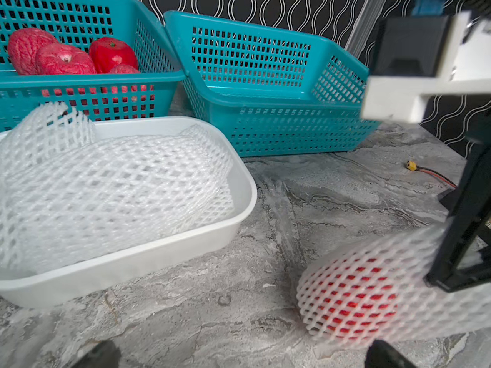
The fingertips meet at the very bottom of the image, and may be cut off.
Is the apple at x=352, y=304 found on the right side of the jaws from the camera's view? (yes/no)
yes
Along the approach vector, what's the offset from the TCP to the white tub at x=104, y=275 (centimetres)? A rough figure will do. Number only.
10
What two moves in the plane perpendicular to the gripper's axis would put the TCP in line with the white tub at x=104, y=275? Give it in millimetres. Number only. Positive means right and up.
[-112, -48]
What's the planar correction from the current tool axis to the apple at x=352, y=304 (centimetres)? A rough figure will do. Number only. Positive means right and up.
[8, -5]
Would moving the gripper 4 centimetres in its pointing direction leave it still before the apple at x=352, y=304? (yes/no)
yes
